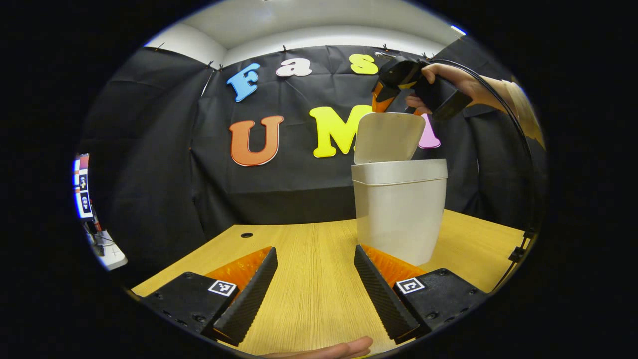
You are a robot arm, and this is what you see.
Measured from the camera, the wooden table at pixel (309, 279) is 29 cm away.
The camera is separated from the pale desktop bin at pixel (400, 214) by 25 cm.
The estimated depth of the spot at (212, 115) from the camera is 67 cm.
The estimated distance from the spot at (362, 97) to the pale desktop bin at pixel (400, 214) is 76 cm.
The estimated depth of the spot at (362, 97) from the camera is 72 cm.
